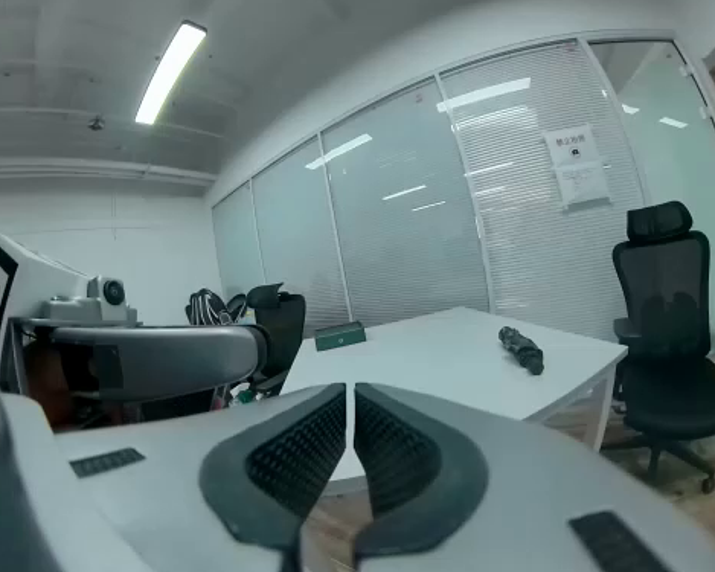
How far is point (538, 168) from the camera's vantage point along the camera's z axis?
103.8 centimetres

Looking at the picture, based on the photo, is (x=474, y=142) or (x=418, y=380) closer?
(x=418, y=380)

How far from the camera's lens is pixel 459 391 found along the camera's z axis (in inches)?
21.63

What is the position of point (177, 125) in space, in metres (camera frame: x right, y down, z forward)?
(-1.947, -1.675, 1.750)

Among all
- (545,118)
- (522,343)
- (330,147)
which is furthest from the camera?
(330,147)

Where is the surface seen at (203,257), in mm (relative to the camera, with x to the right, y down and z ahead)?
(-1995, -343, 2650)

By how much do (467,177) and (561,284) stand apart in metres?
0.859

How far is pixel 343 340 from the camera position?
1.061 meters

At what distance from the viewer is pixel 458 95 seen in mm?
1157

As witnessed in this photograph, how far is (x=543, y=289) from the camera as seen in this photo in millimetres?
1159

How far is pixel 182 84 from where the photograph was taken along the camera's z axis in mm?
1632

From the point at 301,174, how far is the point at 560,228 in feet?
6.533

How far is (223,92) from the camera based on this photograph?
6.481 ft

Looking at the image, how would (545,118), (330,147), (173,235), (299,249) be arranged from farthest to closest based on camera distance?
(173,235)
(299,249)
(330,147)
(545,118)

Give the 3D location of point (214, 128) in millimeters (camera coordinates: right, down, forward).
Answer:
(-1966, -2100, 2418)

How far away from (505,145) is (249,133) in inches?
99.94

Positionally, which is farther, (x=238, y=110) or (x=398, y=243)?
(x=238, y=110)

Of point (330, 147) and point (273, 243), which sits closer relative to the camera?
point (330, 147)

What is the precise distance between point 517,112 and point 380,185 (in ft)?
3.392

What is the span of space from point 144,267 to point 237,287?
114.2 cm

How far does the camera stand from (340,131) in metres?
1.628

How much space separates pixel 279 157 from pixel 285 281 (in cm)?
120.9

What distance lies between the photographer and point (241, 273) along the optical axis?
2.550 meters
